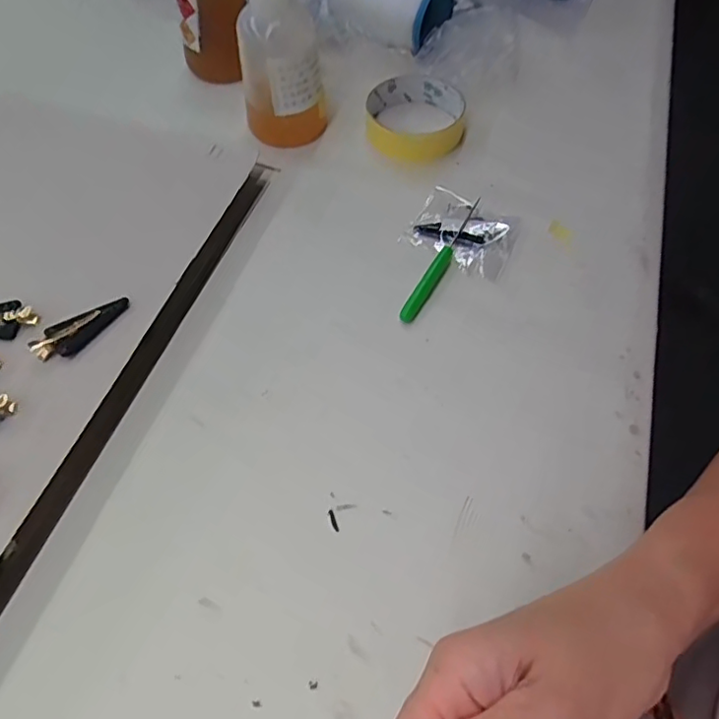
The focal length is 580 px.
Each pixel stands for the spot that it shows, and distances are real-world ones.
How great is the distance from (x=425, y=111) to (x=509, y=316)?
229 mm

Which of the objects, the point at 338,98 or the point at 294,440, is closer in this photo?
the point at 294,440

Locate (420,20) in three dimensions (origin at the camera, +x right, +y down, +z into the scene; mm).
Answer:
(51, -288, 495)

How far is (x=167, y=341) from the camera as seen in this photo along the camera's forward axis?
1.171 feet

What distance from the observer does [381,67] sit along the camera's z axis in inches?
19.47

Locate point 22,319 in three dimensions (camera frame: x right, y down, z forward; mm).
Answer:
(-203, -24, 351)

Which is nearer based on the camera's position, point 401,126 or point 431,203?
point 431,203

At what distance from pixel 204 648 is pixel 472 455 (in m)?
0.173

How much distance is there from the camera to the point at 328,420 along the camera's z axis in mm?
346

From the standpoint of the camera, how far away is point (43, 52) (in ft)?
1.911

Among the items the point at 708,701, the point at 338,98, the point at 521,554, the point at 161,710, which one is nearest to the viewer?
the point at 161,710

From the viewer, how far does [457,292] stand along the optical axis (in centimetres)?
39.6

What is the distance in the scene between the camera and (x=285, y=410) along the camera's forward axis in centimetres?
35.0

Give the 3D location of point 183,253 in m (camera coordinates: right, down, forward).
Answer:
(-0.116, -0.070, 0.383)

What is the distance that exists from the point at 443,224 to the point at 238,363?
0.184 metres

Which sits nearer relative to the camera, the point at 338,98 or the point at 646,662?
the point at 646,662

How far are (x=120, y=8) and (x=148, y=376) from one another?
0.439m

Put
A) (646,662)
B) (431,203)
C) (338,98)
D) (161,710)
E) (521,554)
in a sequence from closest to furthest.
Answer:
(646,662)
(161,710)
(521,554)
(431,203)
(338,98)

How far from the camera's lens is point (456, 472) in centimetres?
33.1

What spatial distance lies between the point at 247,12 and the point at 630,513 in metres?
0.410

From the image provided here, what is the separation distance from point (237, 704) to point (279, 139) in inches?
15.50

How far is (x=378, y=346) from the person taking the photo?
375mm

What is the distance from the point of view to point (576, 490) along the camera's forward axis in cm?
32.2
